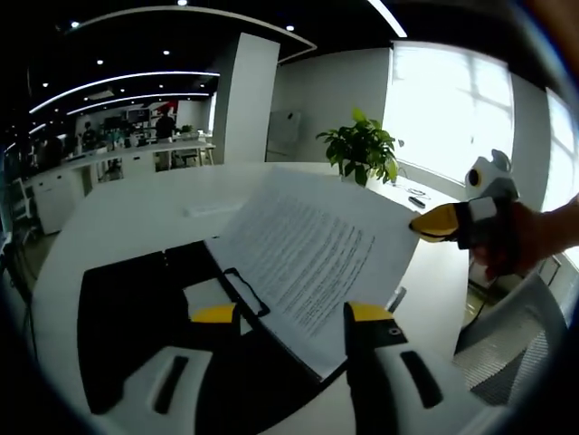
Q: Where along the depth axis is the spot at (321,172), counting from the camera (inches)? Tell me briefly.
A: The spot at (321,172) sits 43.6 inches from the camera.
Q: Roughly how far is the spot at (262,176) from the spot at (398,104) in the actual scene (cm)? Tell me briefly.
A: The spot at (262,176) and the spot at (398,104) sit about 228.6 centimetres from each other.
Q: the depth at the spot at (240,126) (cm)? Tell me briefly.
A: The spot at (240,126) sits 253.7 centimetres from the camera.
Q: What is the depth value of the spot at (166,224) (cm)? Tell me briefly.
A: In this image, the depth of the spot at (166,224) is roughly 37.1 centimetres.
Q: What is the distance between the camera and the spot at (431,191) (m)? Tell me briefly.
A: The estimated depth of the spot at (431,191) from the camera is 1.263 metres.
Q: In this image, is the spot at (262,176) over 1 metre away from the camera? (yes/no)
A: No
